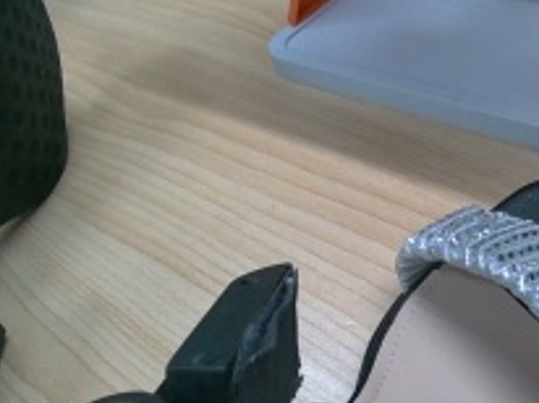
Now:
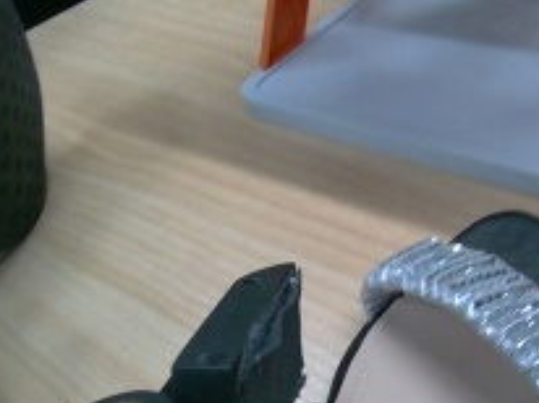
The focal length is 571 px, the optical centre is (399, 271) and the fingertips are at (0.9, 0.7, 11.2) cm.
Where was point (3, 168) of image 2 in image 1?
[15, 124]
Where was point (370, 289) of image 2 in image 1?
[407, 258]
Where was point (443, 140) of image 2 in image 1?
[484, 101]
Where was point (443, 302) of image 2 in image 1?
[491, 274]
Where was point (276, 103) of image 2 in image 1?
[305, 61]
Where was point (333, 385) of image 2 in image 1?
[365, 361]
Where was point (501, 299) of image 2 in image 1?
out of view
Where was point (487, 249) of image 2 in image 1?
[534, 219]
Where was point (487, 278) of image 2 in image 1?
[538, 250]
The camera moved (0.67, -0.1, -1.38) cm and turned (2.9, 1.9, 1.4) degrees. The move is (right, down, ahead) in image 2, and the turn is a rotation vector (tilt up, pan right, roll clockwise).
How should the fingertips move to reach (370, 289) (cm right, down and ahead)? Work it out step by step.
Same point in image 1: (407, 258)
Lens distortion: small
Corrected for the turn = (407, 258) rotated by (-2.9, -1.9, -1.4) degrees = (388, 287)
Shift in x = 388 - 370 = 18 px
Pixels from centre = 388 - 399 = -11 px
Depth = (focal length * move right - pixels from centre * move ahead) / shift = (571 * 0.67 - (-11) * (-1.38)) / 18 = (382.57 - 15.18) / 18 = 367.39 / 18 = 20.4 cm
Right of the camera = (x - centre x) * depth / focal length = (370 - 399) * 20.4 / 571 = -1.0 cm
Down from the camera = (y - centre y) * depth / focal length = (289 - 271) * 20.4 / 571 = 0.6 cm
From the fingertips = (right, down, depth) - fingertips = (-1.0, 0.6, 20.4) - (0.9, 0.7, 11.2) = (-1.9, -0.1, 9.2) cm
If I closed now, would that point be between the fingertips? no
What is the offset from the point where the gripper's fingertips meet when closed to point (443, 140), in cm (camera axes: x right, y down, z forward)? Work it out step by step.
Same point in image 1: (484, 101)
Lens distortion: small
Corrected for the turn = (484, 101) rotated by (-2.9, -1.9, -1.4) degrees = (460, 131)
Shift in x = 460 - 443 = 17 px
Pixels from centre = 460 - 399 = 61 px
Depth = (focal length * move right - pixels from centre * move ahead) / shift = (571 * 0.67 - 61 * (-1.38)) / 17 = (382.57 - (-84.18)) / 17 = 466.75 / 17 = 27.5 cm
Right of the camera = (x - centre x) * depth / focal length = (443 - 399) * 27.5 / 571 = 2.1 cm
Down from the camera = (y - centre y) * depth / focal length = (140 - 271) * 27.5 / 571 = -6.3 cm
From the fingertips = (right, down, depth) - fingertips = (2.1, -6.3, 27.5) - (0.9, 0.7, 11.2) = (1.2, -7.0, 16.3) cm
If I closed now, would that point be between the fingertips? no
